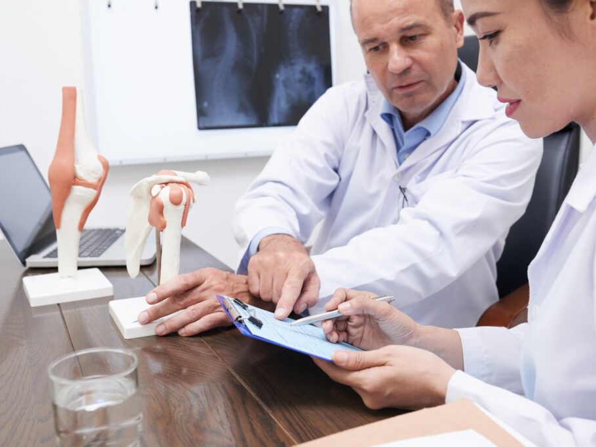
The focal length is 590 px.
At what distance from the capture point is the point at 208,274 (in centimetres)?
106

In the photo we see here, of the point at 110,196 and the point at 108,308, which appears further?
the point at 110,196

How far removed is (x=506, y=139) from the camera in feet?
4.71

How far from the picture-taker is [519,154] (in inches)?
56.0

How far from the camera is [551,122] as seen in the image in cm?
81

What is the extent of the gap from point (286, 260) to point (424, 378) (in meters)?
0.44

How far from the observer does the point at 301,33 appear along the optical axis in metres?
2.68

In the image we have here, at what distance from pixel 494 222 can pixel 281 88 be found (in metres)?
1.55

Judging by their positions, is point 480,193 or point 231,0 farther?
point 231,0

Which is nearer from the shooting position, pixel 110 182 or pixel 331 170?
pixel 331 170

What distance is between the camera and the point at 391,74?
149 cm

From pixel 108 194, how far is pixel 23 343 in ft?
5.30

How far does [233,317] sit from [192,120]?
1868 mm

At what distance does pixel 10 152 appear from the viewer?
156cm

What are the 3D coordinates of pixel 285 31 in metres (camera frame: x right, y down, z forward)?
(-0.06, -0.86, 2.65)

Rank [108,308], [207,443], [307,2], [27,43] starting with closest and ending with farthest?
[207,443]
[108,308]
[27,43]
[307,2]

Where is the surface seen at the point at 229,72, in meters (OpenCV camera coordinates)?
(-0.30, -0.66, 2.57)

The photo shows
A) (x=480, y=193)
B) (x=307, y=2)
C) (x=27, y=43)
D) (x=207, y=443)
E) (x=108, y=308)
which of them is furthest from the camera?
(x=307, y=2)

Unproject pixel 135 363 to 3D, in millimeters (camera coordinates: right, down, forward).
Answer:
(-155, 134, 561)

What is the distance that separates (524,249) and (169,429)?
4.02 ft

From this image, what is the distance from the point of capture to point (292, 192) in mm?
1588

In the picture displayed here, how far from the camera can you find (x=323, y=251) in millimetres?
1786

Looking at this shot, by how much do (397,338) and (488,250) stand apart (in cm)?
63
